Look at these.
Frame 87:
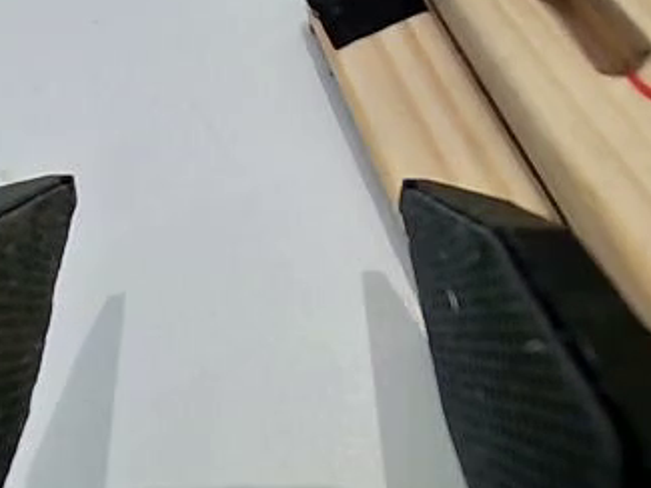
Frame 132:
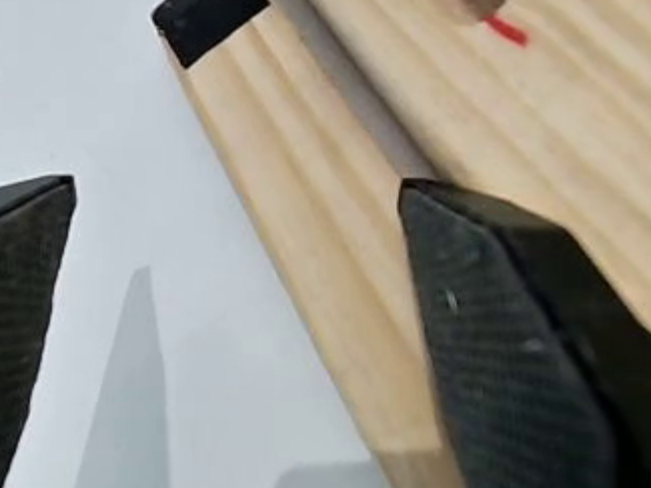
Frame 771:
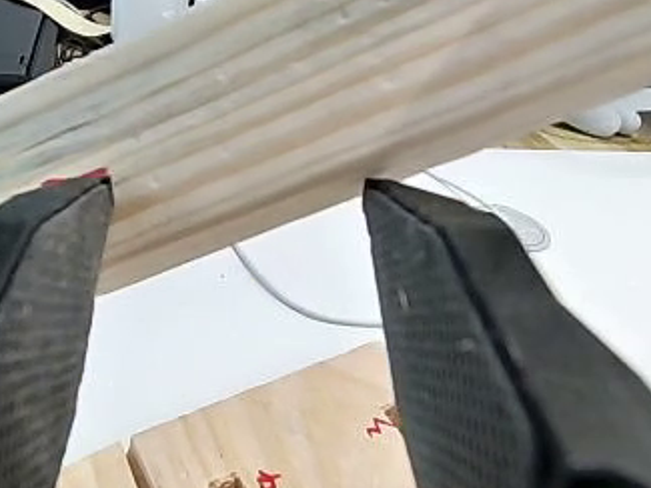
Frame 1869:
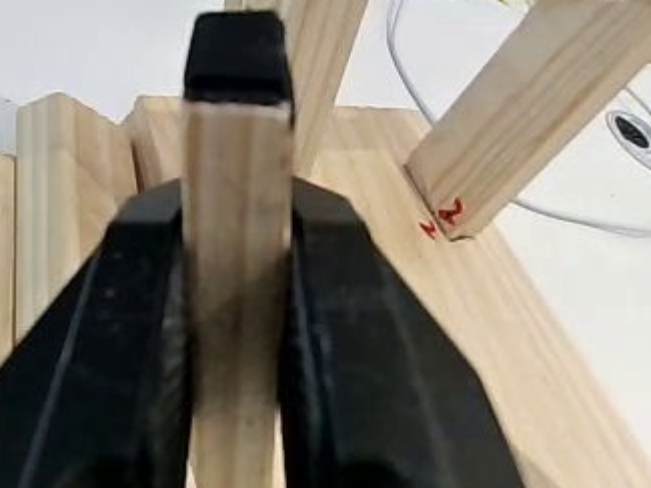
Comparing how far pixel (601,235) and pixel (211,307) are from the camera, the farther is pixel (601,235).
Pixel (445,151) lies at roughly 231 mm from the camera.
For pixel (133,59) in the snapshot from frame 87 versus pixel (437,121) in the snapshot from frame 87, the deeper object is pixel (133,59) in the snapshot from frame 87.
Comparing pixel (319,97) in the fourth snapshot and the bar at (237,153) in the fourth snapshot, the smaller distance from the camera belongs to the bar at (237,153) in the fourth snapshot.
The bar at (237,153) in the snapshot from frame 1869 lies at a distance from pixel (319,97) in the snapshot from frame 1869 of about 79 mm.
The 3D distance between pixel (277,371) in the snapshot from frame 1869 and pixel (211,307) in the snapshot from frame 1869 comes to 13 mm.
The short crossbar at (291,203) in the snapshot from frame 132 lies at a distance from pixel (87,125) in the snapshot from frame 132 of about 66 mm.
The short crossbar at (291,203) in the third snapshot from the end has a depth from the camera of 106 mm.
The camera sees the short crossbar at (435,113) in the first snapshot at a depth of 125 mm.
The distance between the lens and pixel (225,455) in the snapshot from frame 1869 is 89 mm.
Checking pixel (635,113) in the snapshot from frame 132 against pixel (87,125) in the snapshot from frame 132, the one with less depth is pixel (635,113) in the snapshot from frame 132.
